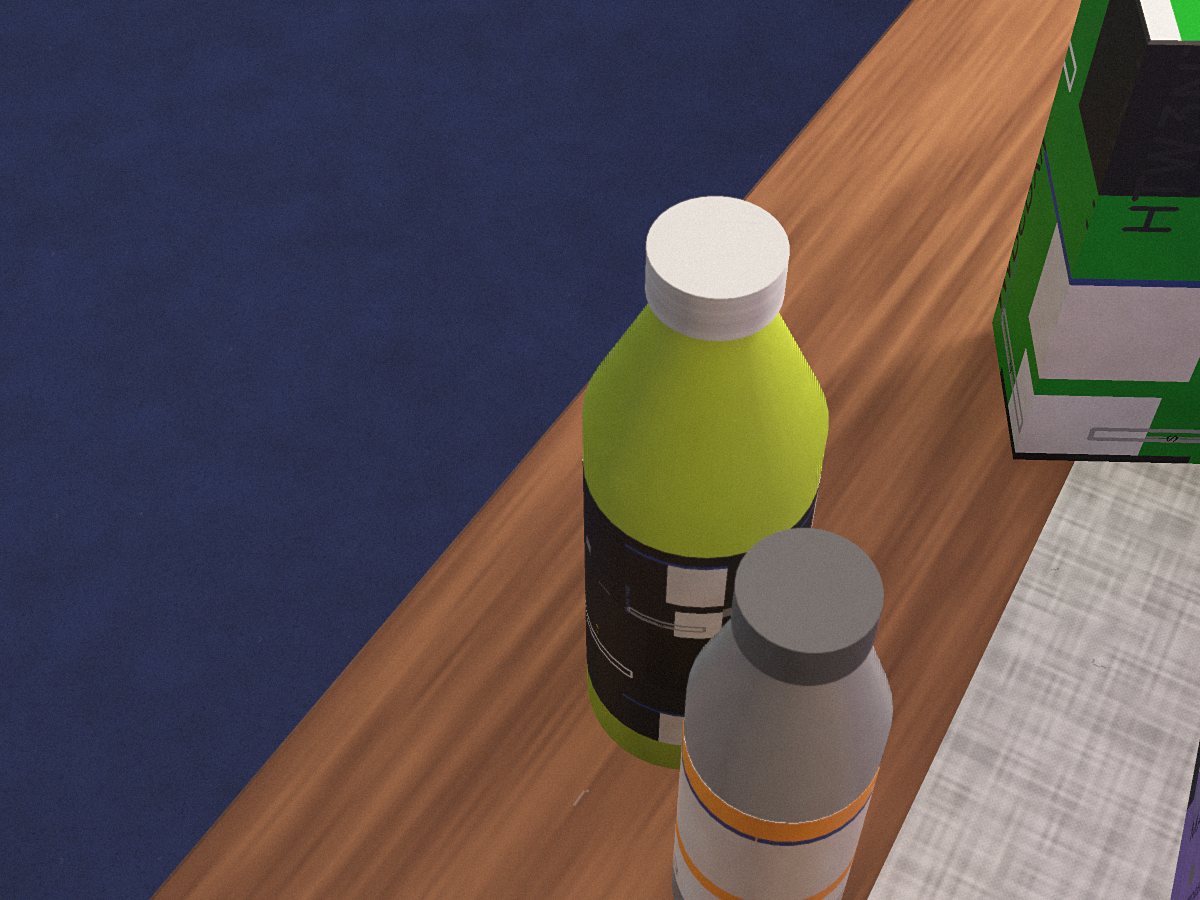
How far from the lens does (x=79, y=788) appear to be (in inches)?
47.62

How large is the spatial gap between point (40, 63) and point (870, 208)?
1.346 meters

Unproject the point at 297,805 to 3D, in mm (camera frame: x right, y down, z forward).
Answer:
(-86, 101, 462)

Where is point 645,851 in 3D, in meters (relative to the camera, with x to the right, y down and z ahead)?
(0.013, 0.111, 0.453)

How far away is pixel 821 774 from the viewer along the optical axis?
34.9 cm

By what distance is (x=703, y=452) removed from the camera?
36.1 centimetres

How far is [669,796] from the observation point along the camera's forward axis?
46.3 cm

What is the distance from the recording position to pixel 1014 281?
537 millimetres

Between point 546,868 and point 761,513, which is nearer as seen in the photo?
point 761,513

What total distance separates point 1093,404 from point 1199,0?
0.140 meters

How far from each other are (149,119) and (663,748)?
136.3 centimetres

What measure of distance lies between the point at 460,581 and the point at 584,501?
112 millimetres

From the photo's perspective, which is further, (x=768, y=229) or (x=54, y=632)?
(x=54, y=632)

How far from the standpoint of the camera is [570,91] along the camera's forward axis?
1.689 metres

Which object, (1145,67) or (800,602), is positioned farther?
(1145,67)

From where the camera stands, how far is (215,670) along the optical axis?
1271mm

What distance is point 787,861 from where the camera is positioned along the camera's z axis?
379mm
